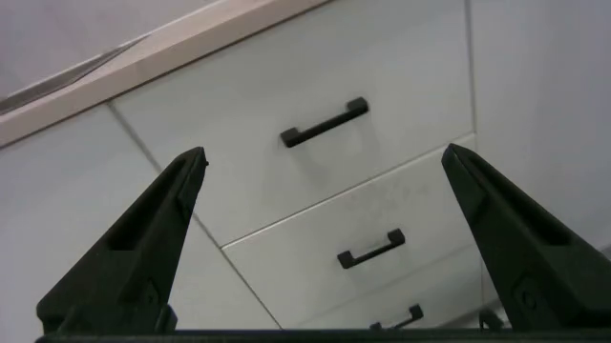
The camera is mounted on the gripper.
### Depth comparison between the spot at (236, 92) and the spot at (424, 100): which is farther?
The spot at (424, 100).

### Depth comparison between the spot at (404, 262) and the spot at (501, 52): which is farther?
The spot at (404, 262).

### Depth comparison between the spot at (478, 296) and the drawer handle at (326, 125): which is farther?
The spot at (478, 296).

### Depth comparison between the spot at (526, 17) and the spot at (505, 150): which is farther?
The spot at (505, 150).

